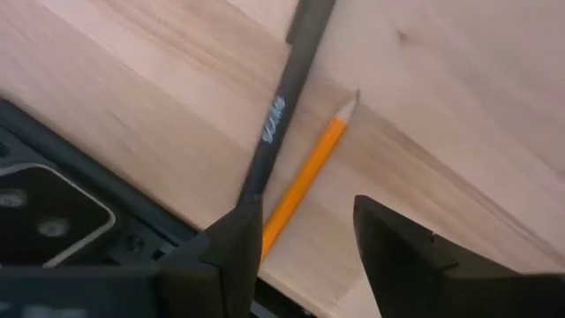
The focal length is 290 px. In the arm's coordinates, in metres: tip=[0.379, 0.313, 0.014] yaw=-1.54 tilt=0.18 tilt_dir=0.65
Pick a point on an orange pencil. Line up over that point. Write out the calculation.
Orange pencil: at (304, 180)
Spot straight below the gripper: (309, 194)
Error right in the image ≈ -0.003 m
Error up in the image ≈ 0.007 m
Image right, in the arm's axes = (cos(yaw), sin(yaw)) = (cos(-1.54), sin(-1.54)) = (0.031, -1.000)
Image up, in the arm's axes = (-sin(yaw), cos(yaw)) = (1.000, 0.031)
Move = error right × image right + error up × image up = -0.003 × (0.031, -1.000) + 0.007 × (1.000, 0.031) = (0.007, 0.003) m
Goal = tip + move = (0.379, 0.313) + (0.007, 0.003) = (0.386, 0.316) m
Length of the move = √(0.007² + 0.003²) = 0.008 m
Already lined up (within 0.02 m)? 0.008 < 0.02, so yes
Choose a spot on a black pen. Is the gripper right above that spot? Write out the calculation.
Black pen: at (278, 115)
Spot straight below the gripper: (309, 194)
Error right in the image ≈ -0.013 m
Error up in the image ≈ 0.033 m
Image right, in the arm's axes = (cos(yaw), sin(yaw)) = (cos(-1.54), sin(-1.54)) = (0.031, -1.000)
Image up, in the arm's axes = (-sin(yaw), cos(yaw)) = (1.000, 0.031)
Move = error right × image right + error up × image up = -0.013 × (0.031, -1.000) + 0.033 × (1.000, 0.031) = (0.033, 0.014) m
Goal = tip + move = (0.379, 0.313) + (0.033, 0.014) = (0.412, 0.327) m
Length of the move = √(0.033² + 0.014²) = 0.036 m
Lined up (within 0.02 m)? 0.036 ≥ 0.02, so no
